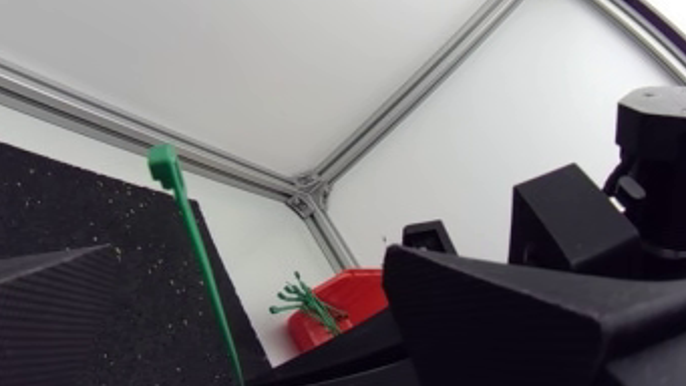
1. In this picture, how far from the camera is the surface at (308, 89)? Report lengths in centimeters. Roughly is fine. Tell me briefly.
The surface at (308, 89) sits 78 centimeters from the camera.
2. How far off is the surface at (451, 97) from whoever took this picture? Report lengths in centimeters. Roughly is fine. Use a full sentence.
The distance between the lens and the surface at (451, 97) is 90 centimeters.
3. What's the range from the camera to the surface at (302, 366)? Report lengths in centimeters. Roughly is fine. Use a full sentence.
By my estimate, the surface at (302, 366) is 16 centimeters from the camera.
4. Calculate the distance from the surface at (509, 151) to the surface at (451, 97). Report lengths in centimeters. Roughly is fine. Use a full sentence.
The segment joining the surface at (509, 151) and the surface at (451, 97) has a length of 17 centimeters.
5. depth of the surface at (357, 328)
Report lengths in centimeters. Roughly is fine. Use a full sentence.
Along the camera's viewing axis, the surface at (357, 328) is 17 centimeters out.
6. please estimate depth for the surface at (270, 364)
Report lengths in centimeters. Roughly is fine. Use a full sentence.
Relative to the camera, the surface at (270, 364) sits at a depth of 52 centimeters.
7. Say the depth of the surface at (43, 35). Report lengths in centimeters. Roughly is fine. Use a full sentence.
From the viewpoint of this photo, the surface at (43, 35) is 43 centimeters away.
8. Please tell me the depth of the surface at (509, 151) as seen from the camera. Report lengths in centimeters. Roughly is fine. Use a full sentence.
The z-distance from the camera to the surface at (509, 151) is 83 centimeters.
